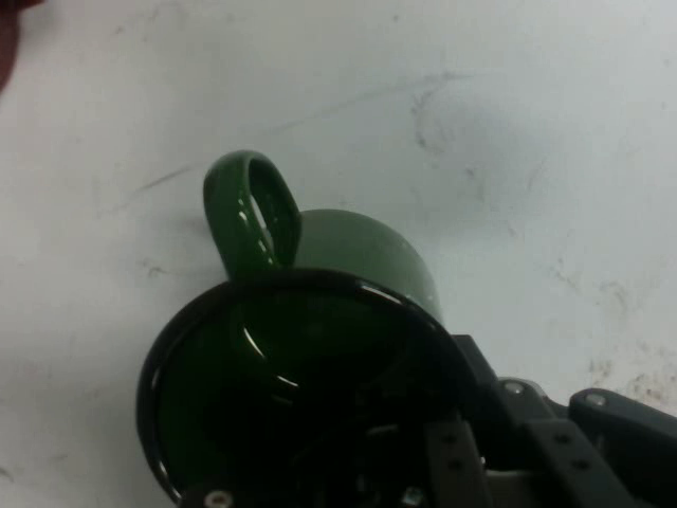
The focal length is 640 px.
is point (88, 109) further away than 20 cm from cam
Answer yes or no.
yes
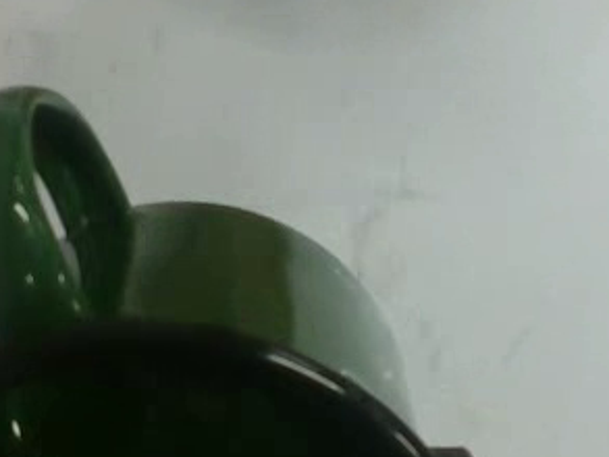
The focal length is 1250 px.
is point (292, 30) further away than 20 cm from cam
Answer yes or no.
yes
